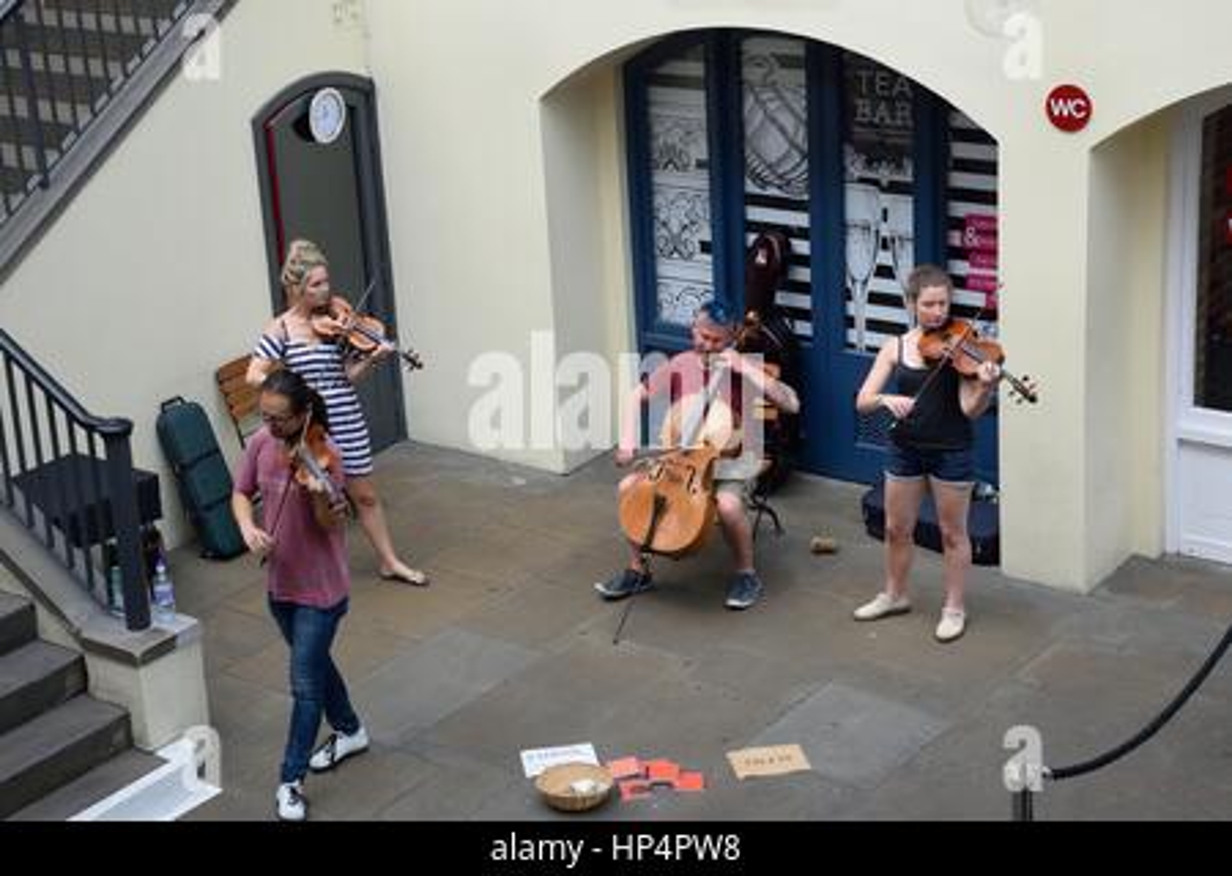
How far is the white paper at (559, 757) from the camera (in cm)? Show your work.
Edge pixels: (521, 765), (595, 749)
Actual size: about 28.5 cm
Size in the image = sqrt((595 - 521)^2 + (765 - 749)^2) = 76 px
Focal length: about 2050 px
Depth = focal length * actual size / size in the image = 2050 * 28.5 / 76 = 768.8 cm
